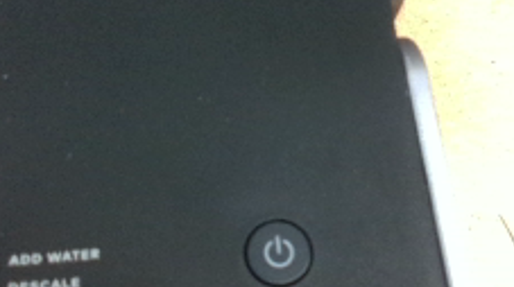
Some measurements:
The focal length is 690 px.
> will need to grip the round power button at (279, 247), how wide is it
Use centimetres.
1.1 cm
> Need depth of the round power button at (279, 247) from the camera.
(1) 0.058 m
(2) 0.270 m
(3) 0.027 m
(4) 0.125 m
(4)
